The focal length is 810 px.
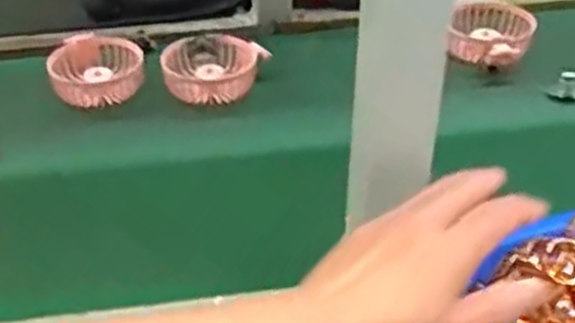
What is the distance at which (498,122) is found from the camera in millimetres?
732

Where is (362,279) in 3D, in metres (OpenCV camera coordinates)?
(0.035, 0.055, 0.379)

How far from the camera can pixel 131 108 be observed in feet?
2.503

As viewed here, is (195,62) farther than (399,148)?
Yes

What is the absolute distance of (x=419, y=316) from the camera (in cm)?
37.0

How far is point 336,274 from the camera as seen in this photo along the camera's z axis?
0.384 metres

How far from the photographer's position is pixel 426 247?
1.285ft

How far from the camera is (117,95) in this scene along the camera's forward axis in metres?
0.766

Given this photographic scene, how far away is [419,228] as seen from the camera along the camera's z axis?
15.74 inches

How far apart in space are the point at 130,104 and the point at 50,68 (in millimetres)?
82

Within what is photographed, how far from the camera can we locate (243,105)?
2.515ft

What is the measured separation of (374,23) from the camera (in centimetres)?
43.0

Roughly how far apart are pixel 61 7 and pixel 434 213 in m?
0.806

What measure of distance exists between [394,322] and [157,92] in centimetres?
46.6

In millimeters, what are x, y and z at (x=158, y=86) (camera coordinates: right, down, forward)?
(-124, -71, 783)

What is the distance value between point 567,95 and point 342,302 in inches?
18.41

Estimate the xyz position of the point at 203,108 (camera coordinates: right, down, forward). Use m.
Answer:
(-0.079, -0.049, 0.763)

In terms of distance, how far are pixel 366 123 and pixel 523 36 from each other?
0.398m

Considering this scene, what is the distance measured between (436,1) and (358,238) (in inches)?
4.80
